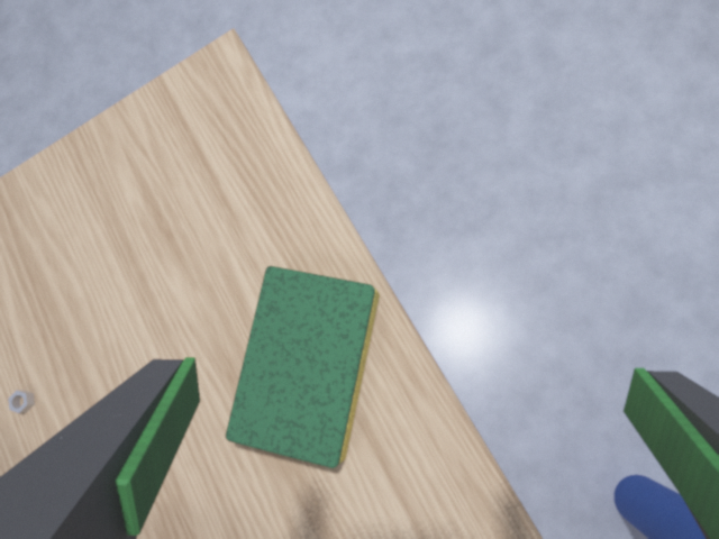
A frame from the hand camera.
Report the depth value at the nut at 16,401.
Roughly 13.9 inches.
Which is nearer to us in this shot, the spot at 393,192 or the sponge at 303,366?
The sponge at 303,366.
How far off is the spot at 236,451 from whoever took this picture?
Roughly 12.8 inches.
How do the spot at 217,320 and the spot at 366,207 compare, which is closer to the camera?
The spot at 217,320.
Estimate the distance from the camera to the spot at 628,71.
Roughly 46.2 inches.
From the camera's point of view, is the spot at 553,52 more than 40 inches away?
Yes.
